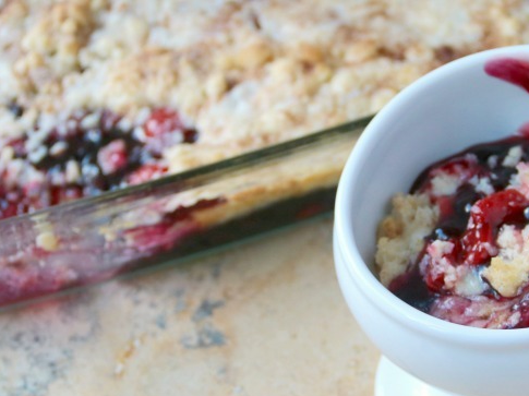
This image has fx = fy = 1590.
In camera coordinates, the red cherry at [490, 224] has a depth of 42 cm.
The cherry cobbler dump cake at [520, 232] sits 42 cm from the camera.
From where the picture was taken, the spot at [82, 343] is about 50 cm away.
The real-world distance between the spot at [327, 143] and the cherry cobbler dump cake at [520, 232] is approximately 10 cm.
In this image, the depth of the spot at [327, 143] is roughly 50 cm.
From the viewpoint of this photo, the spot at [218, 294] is 51 cm away.
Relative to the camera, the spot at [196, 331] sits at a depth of 50 cm.
